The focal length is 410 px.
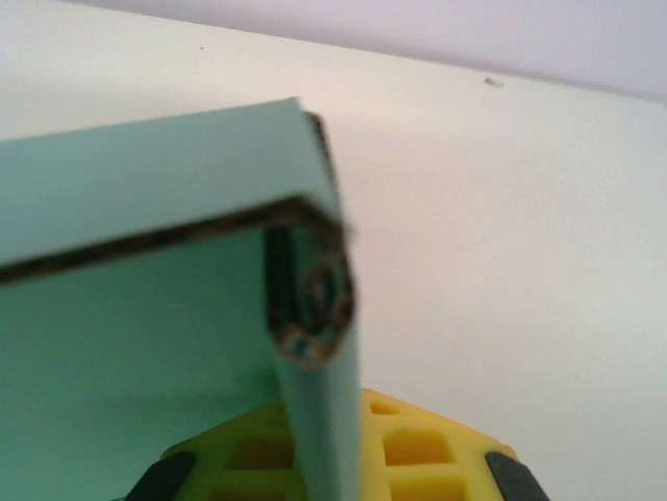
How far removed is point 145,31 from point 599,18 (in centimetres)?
41.1

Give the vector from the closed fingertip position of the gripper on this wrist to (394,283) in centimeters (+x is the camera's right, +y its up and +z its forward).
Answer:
(3.6, 1.4, 16.4)

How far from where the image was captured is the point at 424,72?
0.374m

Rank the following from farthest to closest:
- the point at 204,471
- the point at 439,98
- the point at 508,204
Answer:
the point at 439,98, the point at 508,204, the point at 204,471

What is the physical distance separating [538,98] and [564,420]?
0.950 ft

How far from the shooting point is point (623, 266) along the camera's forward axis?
290 mm

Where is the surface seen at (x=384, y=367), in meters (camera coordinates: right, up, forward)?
(0.027, -0.066, 0.229)

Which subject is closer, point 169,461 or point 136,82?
point 169,461

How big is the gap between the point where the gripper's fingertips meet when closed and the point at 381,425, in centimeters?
2.3

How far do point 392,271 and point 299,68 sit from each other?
0.204 meters

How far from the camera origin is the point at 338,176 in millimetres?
294

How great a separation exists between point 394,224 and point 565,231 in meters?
0.131

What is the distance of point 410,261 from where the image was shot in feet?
0.877

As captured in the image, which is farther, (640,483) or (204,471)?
(640,483)

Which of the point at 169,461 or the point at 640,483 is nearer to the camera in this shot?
the point at 169,461

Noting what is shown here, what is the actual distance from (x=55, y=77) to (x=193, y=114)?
0.355 ft

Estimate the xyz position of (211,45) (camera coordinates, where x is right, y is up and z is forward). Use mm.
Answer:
(-107, 176, 348)

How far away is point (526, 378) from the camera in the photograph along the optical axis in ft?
0.780

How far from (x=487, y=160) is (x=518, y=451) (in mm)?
213

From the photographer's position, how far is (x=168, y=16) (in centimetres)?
37.2

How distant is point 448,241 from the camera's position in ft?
0.918

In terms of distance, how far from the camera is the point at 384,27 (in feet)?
1.278

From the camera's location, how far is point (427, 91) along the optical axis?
0.361 m

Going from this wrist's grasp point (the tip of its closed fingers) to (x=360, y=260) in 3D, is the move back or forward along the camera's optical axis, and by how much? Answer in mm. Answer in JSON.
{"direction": "forward", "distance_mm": 168}

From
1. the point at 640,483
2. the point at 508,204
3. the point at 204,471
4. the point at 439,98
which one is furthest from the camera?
the point at 439,98

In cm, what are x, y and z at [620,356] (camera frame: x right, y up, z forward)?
(18.0, -6.7, 25.3)

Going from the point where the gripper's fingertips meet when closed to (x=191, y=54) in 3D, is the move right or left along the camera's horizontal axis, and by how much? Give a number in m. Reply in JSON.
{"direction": "left", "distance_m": 0.122}
